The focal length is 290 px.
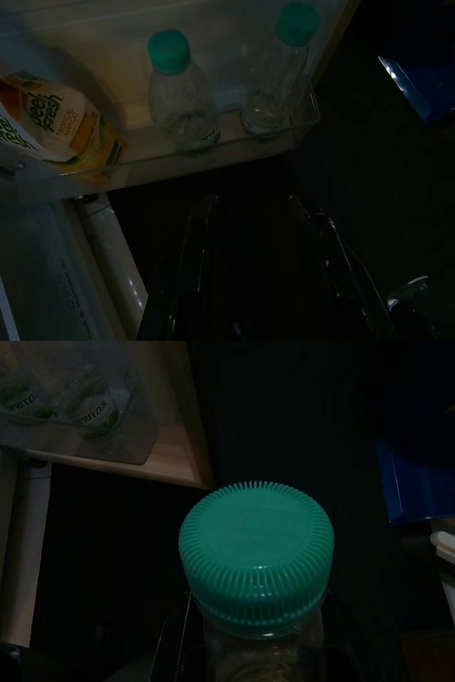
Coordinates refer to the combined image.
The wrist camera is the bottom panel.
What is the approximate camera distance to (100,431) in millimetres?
299

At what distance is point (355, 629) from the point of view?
0.073 meters

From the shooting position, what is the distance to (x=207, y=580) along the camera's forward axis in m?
0.062

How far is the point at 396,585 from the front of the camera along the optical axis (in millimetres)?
588

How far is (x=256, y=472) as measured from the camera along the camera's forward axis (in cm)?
64.4

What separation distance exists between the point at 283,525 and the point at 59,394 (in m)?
0.299

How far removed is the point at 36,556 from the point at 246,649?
76.7 centimetres

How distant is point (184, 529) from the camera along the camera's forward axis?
68mm

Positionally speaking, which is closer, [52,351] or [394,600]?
[52,351]

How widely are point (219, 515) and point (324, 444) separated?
66.4 cm

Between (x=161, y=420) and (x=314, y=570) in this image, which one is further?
(x=161, y=420)

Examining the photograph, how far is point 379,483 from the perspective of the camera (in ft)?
2.106

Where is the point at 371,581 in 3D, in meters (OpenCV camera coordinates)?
(0.298, 0.150, 0.590)

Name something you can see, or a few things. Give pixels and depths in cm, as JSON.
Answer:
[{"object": "ribbed green cap", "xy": [255, 553], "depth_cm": 6.1}]

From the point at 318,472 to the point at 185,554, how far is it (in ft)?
2.078

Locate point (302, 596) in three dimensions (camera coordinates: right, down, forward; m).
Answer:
(0.016, 0.019, 0.061)

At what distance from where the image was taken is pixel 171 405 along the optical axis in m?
0.330

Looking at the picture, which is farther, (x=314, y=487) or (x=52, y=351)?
(x=314, y=487)
